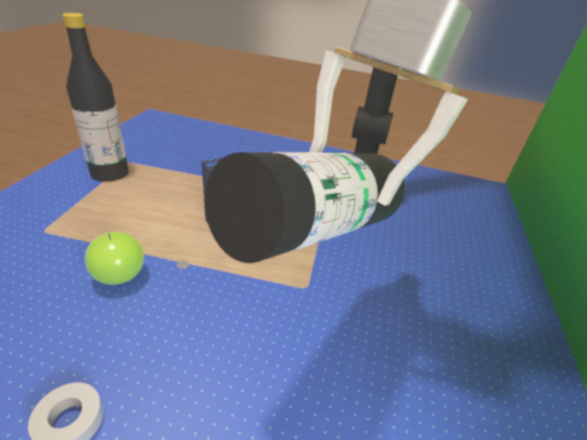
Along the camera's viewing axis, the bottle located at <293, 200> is 271 millimetres out.
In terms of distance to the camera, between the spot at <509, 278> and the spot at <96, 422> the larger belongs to the spot at <509, 278>.
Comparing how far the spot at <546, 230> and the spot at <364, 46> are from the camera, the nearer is the spot at <364, 46>.
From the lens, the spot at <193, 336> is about 491 millimetres away.
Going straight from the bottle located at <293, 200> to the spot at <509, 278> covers 544 millimetres.
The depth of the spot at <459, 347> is 517 millimetres.
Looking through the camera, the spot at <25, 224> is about 636 millimetres away.
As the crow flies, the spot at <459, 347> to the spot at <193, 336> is 368 millimetres.
